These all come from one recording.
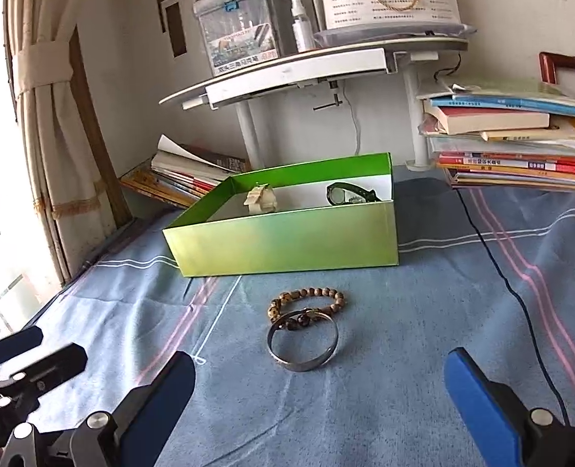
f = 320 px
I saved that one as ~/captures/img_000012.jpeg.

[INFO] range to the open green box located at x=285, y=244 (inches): 13
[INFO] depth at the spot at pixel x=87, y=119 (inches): 22
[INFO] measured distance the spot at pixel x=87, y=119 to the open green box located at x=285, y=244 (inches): 22
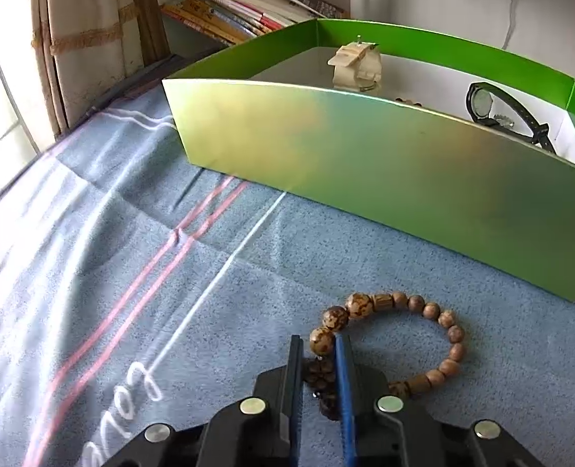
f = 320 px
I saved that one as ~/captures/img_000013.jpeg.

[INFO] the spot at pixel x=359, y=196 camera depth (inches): 6
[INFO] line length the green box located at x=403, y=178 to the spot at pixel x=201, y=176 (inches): 6
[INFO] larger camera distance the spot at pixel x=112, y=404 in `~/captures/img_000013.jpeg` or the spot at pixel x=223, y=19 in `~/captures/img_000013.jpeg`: spot at pixel x=223, y=19 in `~/captures/img_000013.jpeg`
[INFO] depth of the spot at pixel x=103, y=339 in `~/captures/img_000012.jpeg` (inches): 13
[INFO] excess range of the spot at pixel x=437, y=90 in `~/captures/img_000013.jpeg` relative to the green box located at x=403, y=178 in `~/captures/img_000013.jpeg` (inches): 5
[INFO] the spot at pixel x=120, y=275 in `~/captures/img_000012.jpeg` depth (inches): 19
